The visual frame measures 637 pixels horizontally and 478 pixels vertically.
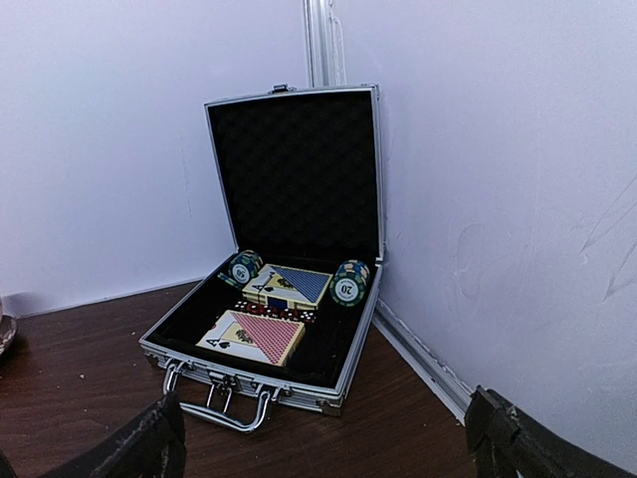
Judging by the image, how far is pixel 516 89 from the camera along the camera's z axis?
0.629 feet

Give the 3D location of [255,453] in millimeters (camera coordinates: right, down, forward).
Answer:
(-51, 164, 215)

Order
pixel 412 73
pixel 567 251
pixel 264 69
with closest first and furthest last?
pixel 567 251
pixel 412 73
pixel 264 69

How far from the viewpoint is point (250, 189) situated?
41.6 centimetres

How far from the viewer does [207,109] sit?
36.7cm

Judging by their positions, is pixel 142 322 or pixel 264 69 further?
pixel 264 69

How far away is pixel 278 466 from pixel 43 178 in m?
0.456

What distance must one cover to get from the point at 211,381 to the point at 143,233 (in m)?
0.262

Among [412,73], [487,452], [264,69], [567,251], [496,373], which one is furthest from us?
[264,69]

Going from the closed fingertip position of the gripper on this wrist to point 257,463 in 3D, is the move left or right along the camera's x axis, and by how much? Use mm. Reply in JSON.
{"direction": "left", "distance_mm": 50}

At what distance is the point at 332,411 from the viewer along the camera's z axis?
244mm

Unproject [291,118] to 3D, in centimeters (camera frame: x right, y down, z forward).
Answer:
(-3.5, -13.0, 35.4)

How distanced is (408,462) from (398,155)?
0.292 meters

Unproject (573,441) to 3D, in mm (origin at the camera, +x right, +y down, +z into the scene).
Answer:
(192, 158, 176)

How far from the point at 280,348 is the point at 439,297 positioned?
0.564ft

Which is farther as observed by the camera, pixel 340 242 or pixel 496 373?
pixel 340 242

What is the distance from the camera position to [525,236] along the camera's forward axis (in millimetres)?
219

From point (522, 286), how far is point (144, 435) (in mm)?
257

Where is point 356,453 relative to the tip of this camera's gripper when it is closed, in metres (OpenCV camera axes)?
(0.023, 0.105, 0.120)

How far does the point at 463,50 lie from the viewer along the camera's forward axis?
224mm

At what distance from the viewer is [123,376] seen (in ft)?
0.937

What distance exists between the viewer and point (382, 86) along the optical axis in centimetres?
34.6

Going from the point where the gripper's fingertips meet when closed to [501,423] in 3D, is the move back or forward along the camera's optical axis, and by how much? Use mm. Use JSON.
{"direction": "back", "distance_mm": 20}

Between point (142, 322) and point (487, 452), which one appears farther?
point (142, 322)

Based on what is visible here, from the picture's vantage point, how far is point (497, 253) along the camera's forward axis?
25.1 cm

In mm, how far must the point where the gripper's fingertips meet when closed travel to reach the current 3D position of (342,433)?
170

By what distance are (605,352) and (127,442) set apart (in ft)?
0.823
